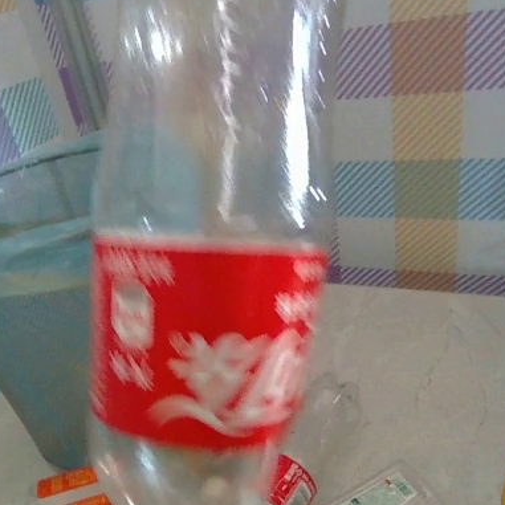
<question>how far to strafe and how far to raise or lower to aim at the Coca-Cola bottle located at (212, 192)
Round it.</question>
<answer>left 1 cm; up 4 cm</answer>
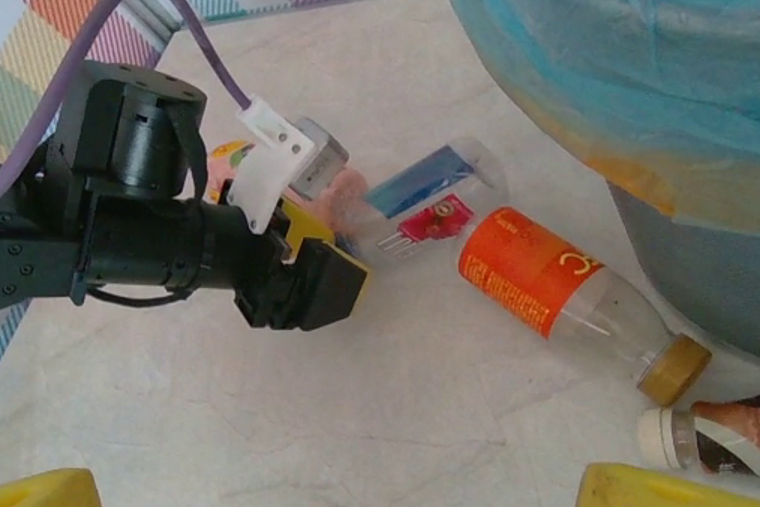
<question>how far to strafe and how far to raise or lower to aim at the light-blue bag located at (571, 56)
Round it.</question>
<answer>right 7 cm; up 5 cm</answer>
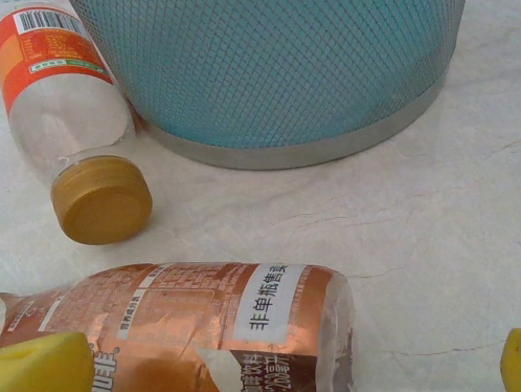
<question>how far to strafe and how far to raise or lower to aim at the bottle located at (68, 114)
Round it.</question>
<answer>left 11 cm; up 2 cm</answer>
